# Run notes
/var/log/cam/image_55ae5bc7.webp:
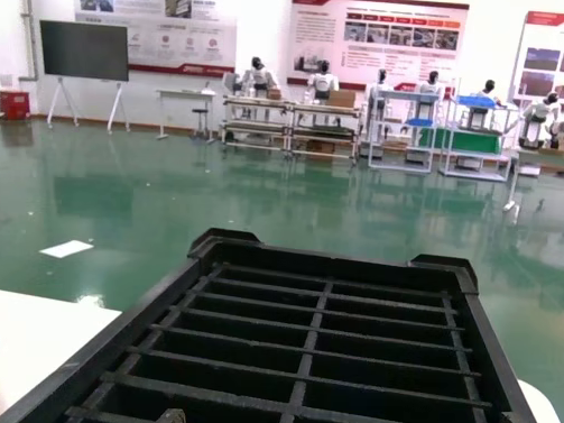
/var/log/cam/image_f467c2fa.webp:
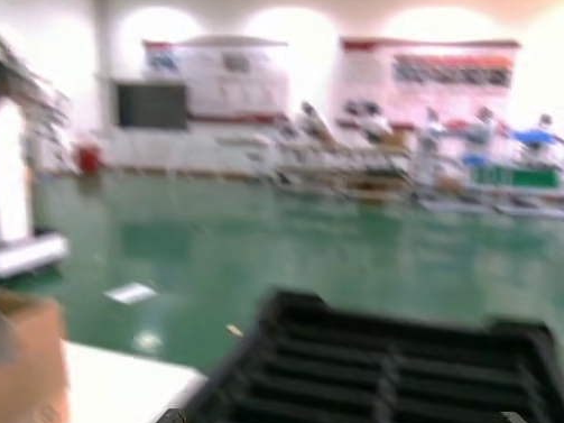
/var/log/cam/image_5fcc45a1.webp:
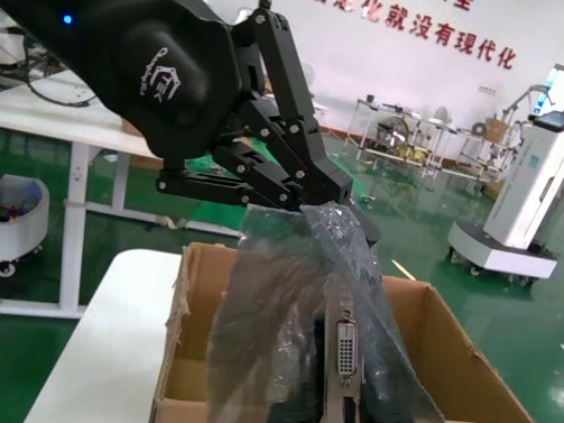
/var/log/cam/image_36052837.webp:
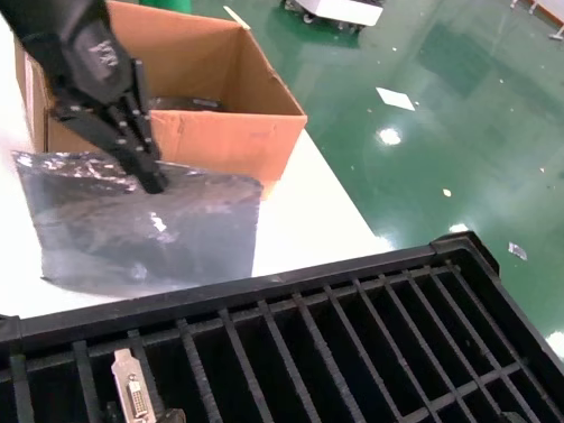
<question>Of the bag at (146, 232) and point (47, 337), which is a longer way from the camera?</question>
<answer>the bag at (146, 232)</answer>
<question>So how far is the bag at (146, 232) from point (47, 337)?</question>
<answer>~0.16 m</answer>
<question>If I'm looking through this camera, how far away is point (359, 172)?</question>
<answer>~2.14 m</answer>
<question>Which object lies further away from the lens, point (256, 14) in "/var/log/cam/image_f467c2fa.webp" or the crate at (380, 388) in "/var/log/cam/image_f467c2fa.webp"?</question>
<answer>point (256, 14) in "/var/log/cam/image_f467c2fa.webp"</answer>
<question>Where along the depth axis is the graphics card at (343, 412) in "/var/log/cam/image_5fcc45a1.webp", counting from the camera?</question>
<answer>~0.14 m</answer>
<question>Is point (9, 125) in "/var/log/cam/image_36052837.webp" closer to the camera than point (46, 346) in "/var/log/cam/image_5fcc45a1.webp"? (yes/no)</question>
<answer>yes</answer>
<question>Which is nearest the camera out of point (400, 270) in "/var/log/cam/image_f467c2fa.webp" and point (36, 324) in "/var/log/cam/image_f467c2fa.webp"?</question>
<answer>point (36, 324) in "/var/log/cam/image_f467c2fa.webp"</answer>
